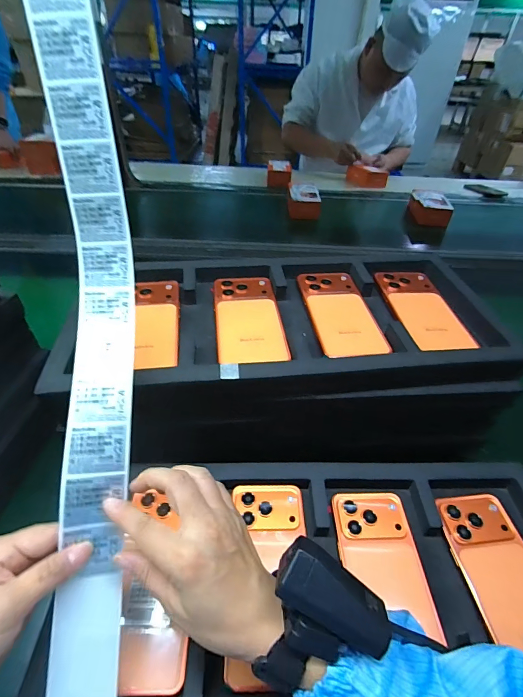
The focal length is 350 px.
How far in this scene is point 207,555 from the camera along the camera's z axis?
0.224 m

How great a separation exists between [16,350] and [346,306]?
399 millimetres

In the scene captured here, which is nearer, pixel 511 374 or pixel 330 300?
pixel 511 374

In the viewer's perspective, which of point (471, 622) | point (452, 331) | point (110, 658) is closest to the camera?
point (110, 658)

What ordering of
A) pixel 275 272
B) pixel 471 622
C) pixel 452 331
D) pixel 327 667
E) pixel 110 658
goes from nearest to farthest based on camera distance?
pixel 327 667
pixel 110 658
pixel 471 622
pixel 452 331
pixel 275 272

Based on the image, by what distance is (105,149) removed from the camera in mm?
266

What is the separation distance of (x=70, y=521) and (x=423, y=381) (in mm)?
329

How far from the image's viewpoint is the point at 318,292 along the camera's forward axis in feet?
1.494

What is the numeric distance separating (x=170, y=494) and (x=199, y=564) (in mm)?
49

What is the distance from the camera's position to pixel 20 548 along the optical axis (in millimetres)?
236

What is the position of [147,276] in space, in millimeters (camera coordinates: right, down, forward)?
(-148, -93, 453)

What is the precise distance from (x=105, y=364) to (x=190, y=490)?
119 millimetres

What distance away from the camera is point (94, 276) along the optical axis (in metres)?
0.294

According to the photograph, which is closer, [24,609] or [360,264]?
[24,609]

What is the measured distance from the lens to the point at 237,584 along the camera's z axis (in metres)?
0.229

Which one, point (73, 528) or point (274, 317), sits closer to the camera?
point (73, 528)

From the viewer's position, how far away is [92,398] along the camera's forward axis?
10.69 inches

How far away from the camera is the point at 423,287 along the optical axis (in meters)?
0.471

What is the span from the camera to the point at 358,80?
136.8 cm

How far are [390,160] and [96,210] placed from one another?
5.136ft

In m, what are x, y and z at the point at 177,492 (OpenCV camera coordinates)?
(-0.059, 0.102, 0.247)

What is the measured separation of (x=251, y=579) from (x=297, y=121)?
1629 mm

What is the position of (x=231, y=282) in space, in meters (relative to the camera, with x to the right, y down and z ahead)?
(-0.040, -0.087, 0.462)
